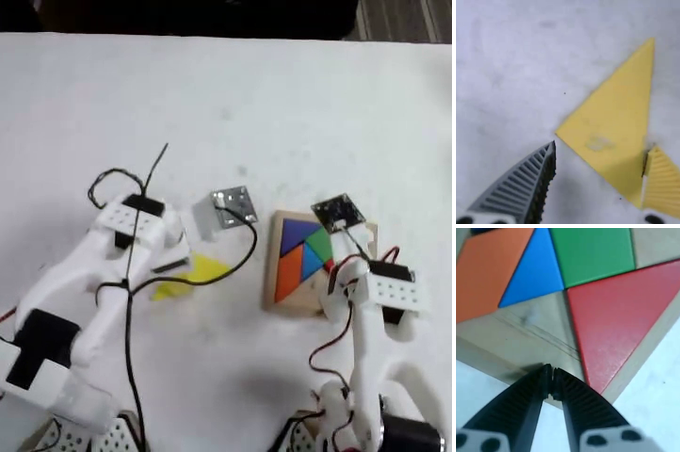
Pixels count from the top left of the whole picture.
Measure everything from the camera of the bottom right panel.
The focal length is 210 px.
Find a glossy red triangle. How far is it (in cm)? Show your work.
Position in the image: (626, 317)
Edge pixels: (594, 281), (652, 325)
Size in the image = √((652 - 594)² + (325 - 281)²) = 73 px
Physical size ≈ 4.7 cm
Depth = focal length · physical size / size in the image = 210 · 4.7 / 73 = 13.5 cm
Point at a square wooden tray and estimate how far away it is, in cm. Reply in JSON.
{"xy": [468, 350], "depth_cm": 13.5}
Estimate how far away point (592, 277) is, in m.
0.120
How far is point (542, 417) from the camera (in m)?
0.153
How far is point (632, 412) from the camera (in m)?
0.159
